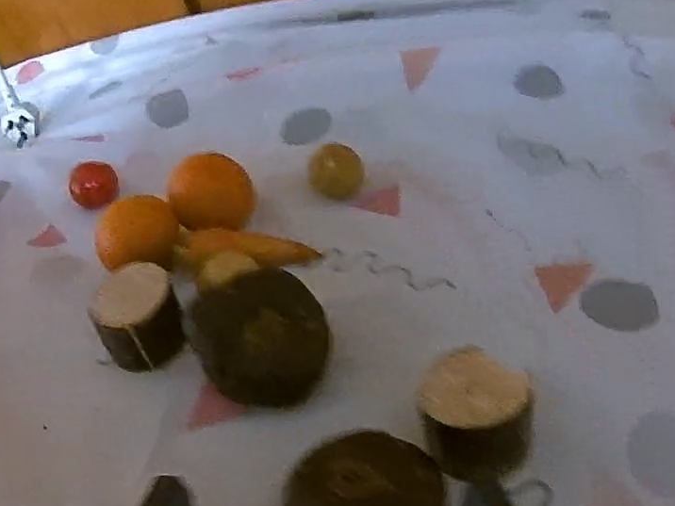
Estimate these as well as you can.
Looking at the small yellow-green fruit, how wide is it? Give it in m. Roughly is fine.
I'd estimate 0.03 m.
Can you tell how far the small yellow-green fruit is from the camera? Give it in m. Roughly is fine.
About 0.26 m.
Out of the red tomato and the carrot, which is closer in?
The carrot is nearer.
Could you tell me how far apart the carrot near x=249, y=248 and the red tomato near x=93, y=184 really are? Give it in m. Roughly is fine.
Around 0.12 m.
